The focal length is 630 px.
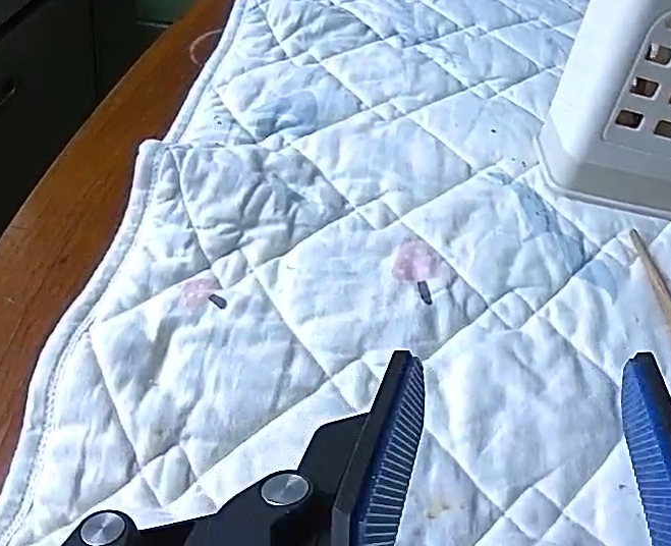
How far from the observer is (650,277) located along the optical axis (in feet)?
0.901

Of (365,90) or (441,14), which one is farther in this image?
(441,14)

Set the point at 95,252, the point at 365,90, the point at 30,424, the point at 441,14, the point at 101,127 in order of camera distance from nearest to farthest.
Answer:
the point at 30,424
the point at 95,252
the point at 101,127
the point at 365,90
the point at 441,14

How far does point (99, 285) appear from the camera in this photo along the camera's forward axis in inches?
9.84

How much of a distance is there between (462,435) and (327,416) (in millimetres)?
48

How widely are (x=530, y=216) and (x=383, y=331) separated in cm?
10.9

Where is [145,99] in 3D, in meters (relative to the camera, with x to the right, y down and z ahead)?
(-0.118, -0.097, 0.354)

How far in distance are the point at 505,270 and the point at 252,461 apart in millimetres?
142

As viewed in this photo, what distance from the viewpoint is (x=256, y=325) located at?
24.3 cm

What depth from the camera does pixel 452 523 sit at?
0.625 feet

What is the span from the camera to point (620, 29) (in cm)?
25.3

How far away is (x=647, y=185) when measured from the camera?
0.306 meters

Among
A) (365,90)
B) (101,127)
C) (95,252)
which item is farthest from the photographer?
(365,90)

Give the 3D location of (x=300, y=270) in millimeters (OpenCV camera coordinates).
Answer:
(-15, -1, 264)

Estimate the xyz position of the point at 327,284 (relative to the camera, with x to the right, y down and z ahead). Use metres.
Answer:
(-0.003, 0.005, 0.260)

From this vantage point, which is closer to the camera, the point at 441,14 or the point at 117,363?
the point at 117,363

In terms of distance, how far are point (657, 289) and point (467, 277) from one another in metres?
0.092

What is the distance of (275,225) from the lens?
0.279 meters

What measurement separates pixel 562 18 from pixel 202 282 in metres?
0.427

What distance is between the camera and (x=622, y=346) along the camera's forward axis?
0.809ft

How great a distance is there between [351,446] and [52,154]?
698 millimetres

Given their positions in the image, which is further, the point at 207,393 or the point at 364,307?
the point at 364,307

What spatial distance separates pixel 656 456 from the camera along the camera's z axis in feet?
0.277
